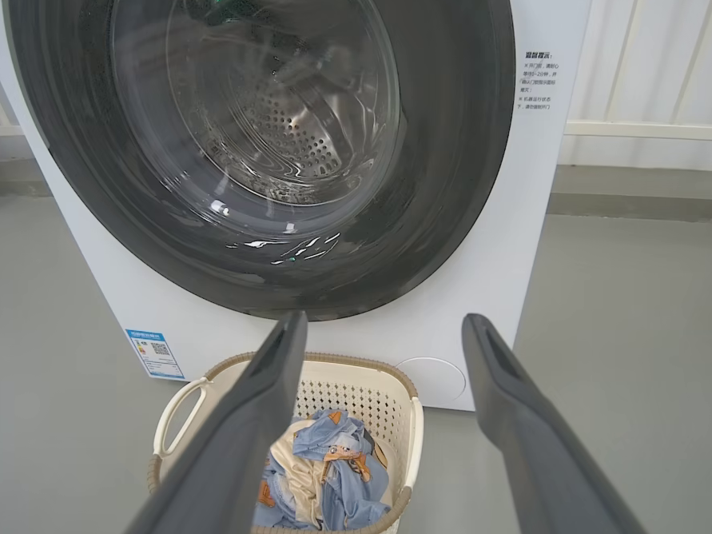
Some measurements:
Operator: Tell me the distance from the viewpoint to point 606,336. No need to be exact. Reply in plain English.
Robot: From the lens, point 606,336 is about 0.70 m away.
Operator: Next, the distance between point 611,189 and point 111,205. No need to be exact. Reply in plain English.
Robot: Measured point to point, point 611,189 and point 111,205 are 1.19 m apart.
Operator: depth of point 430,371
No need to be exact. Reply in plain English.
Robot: Along the camera's viewing axis, point 430,371 is 0.54 m out.
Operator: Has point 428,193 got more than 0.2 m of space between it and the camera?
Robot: yes
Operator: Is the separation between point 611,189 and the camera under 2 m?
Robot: yes
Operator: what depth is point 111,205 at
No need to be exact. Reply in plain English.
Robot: The z-distance from the camera to point 111,205 is 0.44 m.
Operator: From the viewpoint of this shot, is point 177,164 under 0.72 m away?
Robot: yes
